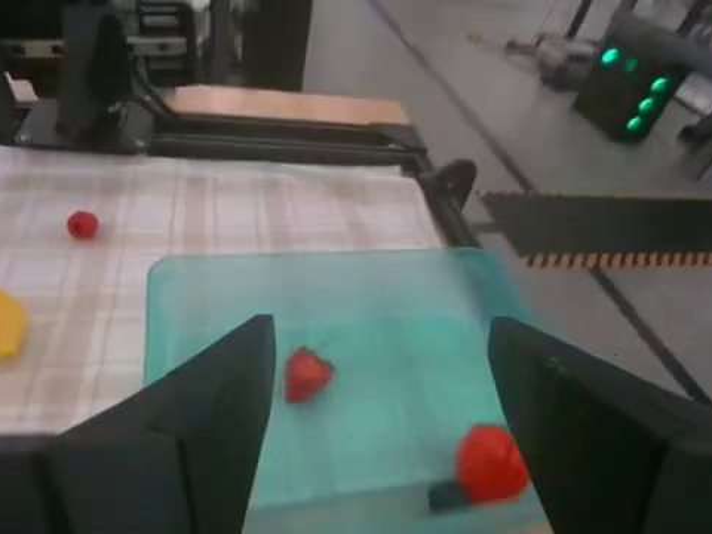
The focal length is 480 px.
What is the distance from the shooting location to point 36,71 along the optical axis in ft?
0.91

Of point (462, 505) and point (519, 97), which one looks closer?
point (462, 505)

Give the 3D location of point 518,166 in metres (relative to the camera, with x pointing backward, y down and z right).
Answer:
(-2.541, -0.520, 0.837)

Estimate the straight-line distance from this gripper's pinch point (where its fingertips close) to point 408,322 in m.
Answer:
0.30

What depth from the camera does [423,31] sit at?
3891 mm

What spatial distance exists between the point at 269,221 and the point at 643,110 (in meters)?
3.24

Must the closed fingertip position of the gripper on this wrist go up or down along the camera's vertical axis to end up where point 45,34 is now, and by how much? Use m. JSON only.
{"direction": "up", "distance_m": 0.151}

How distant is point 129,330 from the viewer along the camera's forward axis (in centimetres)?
34.0

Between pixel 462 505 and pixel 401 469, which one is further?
pixel 401 469

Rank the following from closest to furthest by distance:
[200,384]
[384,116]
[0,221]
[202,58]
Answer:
1. [200,384]
2. [202,58]
3. [0,221]
4. [384,116]

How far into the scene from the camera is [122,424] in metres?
0.06

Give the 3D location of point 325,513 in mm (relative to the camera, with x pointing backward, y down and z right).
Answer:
(-281, 145, -18)

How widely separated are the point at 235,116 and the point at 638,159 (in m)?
2.97

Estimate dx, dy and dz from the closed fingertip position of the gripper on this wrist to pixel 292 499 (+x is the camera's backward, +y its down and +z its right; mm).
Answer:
(-173, 119, -41)

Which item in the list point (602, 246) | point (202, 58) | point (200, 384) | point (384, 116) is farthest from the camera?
point (602, 246)

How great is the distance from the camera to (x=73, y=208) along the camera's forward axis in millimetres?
416

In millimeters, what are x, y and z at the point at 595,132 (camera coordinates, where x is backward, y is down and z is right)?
(-3075, -838, 1489)

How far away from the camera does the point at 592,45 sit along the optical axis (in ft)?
12.40

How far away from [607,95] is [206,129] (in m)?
3.21

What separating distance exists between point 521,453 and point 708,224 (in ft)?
9.69

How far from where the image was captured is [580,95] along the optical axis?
326.9 centimetres

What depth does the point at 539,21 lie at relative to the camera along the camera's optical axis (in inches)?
165.68

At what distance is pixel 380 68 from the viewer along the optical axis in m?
3.17

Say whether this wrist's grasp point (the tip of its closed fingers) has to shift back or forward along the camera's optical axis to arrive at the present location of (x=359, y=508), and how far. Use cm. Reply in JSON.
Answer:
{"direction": "forward", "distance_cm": 17.8}

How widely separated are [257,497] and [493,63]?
12.998ft

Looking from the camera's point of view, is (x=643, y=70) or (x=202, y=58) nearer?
(x=202, y=58)

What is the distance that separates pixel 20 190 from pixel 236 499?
1.497ft
